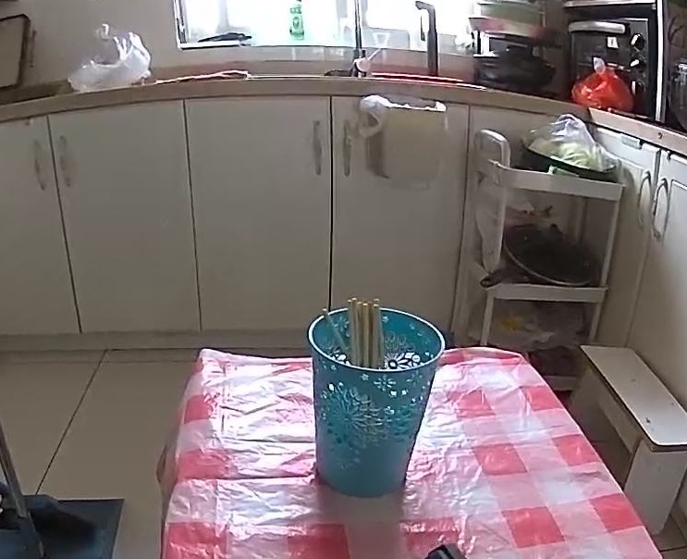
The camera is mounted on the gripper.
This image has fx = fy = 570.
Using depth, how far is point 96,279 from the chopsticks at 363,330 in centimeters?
117.1 cm.
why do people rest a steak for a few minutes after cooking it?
resting helps it hold on to more of its juices when it's cut.
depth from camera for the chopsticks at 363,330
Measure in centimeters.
59.4 cm.
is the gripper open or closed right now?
can't tell, since not enough of the gripper shows in the photo.
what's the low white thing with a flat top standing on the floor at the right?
a small step stool
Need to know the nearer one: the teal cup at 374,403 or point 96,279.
The teal cup at 374,403.
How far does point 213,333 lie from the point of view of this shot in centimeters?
163.3 cm.
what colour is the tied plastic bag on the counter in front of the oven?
it's a bright orange-red.
